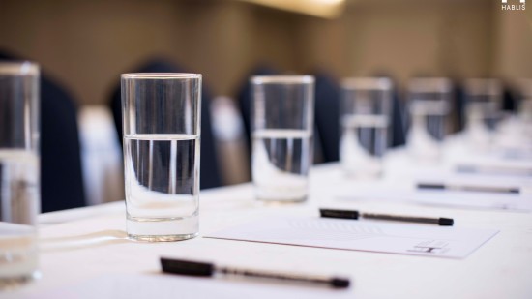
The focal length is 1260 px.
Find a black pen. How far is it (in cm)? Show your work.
Location: (250, 273)
Edges: (161, 265), (348, 283)
Span in the image = sqrt((348 - 161)**2 + (283 - 265)**2) = 188 px
Actual span ~ 13.1 cm
Depth = focal length * actual span / span in the image = 1260 * 13.1 / 188 = 87.8 cm
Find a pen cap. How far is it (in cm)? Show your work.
Location: (187, 267)
Edges: (161, 264), (213, 270)
Span in the image = sqrt((213 - 161)**2 + (270 - 264)**2) = 52 px
Actual span ~ 3.7 cm
Depth = focal length * actual span / span in the image = 1260 * 3.7 / 52 = 89.7 cm
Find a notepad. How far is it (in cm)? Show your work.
Location: (362, 237)
Edges: (208, 234), (487, 240)
Span in the image = sqrt((487 - 208)**2 + (240 - 234)**2) = 279 px
Actual span ~ 22.8 cm
Depth = focal length * actual span / span in the image = 1260 * 22.8 / 279 = 103.0 cm
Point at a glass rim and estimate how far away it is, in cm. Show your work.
Location: (161, 75)
Edges: (120, 75), (201, 75)
Span in the image = 201 - 120 = 81 px
Actual span ~ 6.4 cm
Depth = focal length * actual span / span in the image = 1260 * 6.4 / 81 = 99.6 cm
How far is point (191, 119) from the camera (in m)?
1.012
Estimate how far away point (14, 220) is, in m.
0.841
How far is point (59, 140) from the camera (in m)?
1.501
